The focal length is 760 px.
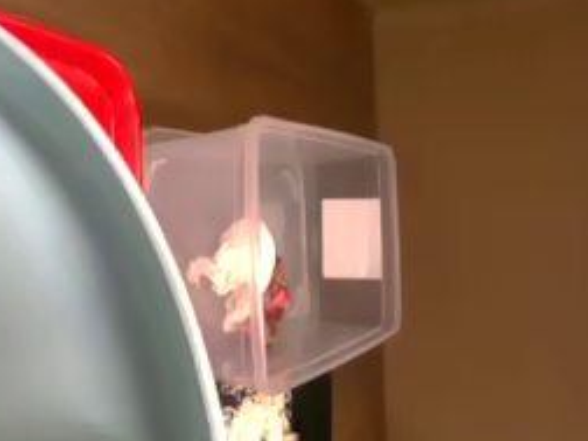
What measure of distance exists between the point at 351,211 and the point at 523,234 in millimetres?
276

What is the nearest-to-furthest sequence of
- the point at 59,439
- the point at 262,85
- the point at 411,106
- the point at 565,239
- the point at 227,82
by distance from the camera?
the point at 59,439, the point at 227,82, the point at 262,85, the point at 565,239, the point at 411,106

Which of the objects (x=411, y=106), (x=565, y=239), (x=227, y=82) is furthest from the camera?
(x=411, y=106)

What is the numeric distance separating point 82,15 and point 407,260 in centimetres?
61.2

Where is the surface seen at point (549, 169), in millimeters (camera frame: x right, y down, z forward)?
(297, -59, 916)

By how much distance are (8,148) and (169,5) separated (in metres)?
0.491

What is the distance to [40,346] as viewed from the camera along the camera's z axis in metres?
0.123

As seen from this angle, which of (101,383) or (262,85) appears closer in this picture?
(101,383)

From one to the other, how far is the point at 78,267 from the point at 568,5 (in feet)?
2.928

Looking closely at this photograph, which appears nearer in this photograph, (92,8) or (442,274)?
(92,8)

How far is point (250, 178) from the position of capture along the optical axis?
0.472 metres

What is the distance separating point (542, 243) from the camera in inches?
36.26

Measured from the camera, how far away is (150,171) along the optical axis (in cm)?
52.7

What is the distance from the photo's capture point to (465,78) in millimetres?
958

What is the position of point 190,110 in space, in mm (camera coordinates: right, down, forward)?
(-85, -88, 607)

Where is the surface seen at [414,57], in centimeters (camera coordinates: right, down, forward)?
(15.0, -20.7, 98.6)

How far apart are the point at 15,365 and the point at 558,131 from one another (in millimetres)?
872

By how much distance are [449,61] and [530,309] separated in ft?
1.047

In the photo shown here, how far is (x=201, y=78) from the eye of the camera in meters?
0.625

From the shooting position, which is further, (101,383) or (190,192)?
(190,192)

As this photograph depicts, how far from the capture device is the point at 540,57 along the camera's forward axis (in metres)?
0.917

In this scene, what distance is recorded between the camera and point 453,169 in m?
0.968

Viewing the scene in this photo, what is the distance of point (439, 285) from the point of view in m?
0.980
